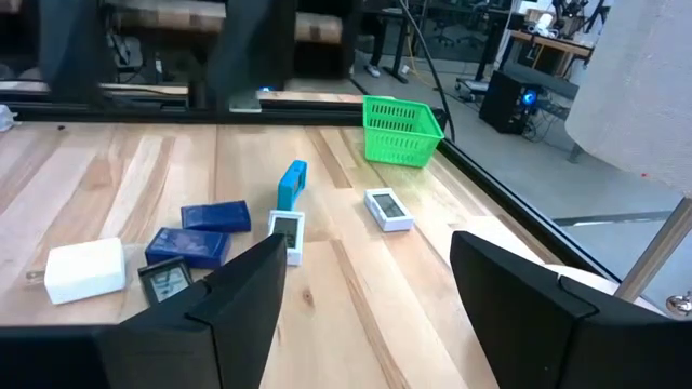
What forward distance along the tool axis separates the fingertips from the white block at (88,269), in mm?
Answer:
118
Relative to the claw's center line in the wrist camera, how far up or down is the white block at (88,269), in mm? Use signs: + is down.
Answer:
+83
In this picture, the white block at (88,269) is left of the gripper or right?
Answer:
left
